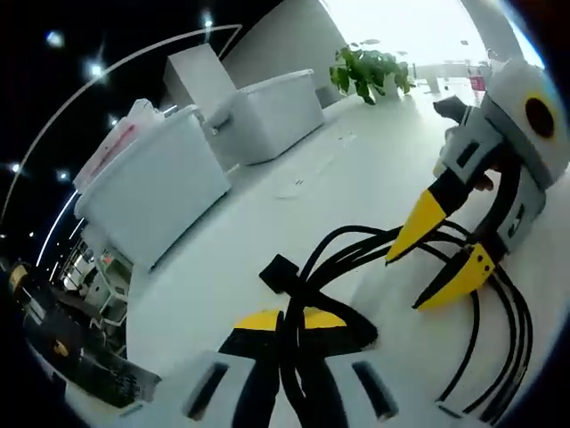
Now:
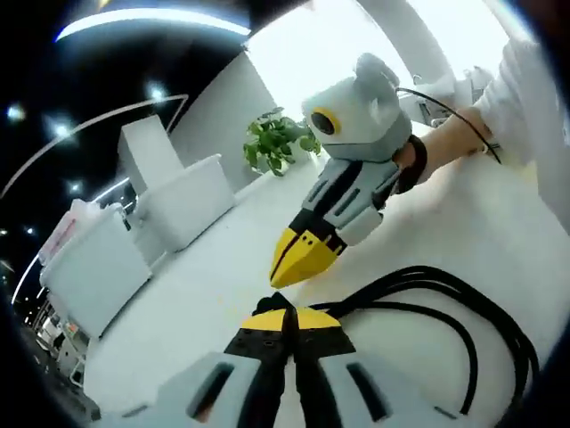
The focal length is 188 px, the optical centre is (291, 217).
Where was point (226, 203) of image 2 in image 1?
[316, 120]
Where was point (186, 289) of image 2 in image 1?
[321, 194]
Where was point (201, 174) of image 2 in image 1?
[295, 85]
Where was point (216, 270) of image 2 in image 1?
[366, 175]
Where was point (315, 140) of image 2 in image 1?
[407, 80]
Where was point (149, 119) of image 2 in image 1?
[199, 48]
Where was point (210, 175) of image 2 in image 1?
[303, 88]
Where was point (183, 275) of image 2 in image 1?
[295, 181]
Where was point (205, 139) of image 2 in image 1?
[261, 67]
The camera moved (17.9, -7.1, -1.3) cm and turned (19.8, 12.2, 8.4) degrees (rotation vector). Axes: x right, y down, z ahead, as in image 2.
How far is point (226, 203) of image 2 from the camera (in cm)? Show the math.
In image 1: (316, 120)
Lens distortion: too large to triangulate
Depth ≈ 75.1 cm
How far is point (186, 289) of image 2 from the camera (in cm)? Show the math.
In image 1: (321, 194)
Lens distortion: too large to triangulate
Depth ≈ 28.7 cm
